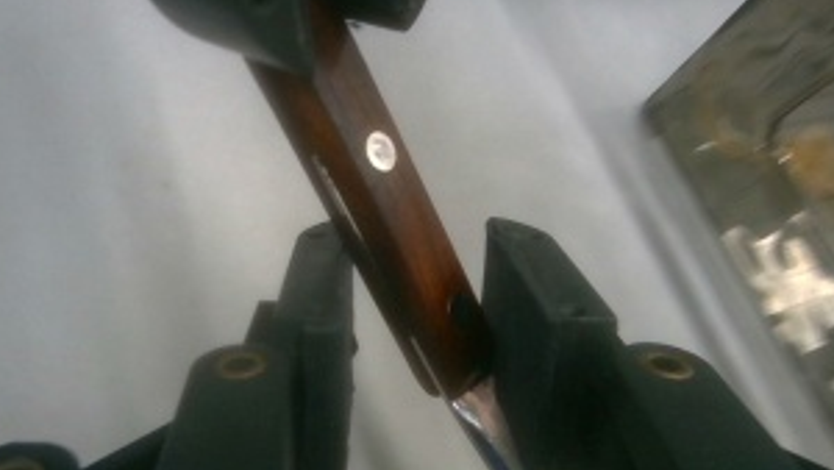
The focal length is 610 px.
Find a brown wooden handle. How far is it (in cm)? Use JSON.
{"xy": [329, 107], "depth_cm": 8.0}
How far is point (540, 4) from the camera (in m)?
0.219
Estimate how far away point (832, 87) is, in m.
0.148
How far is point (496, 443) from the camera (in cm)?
8.3
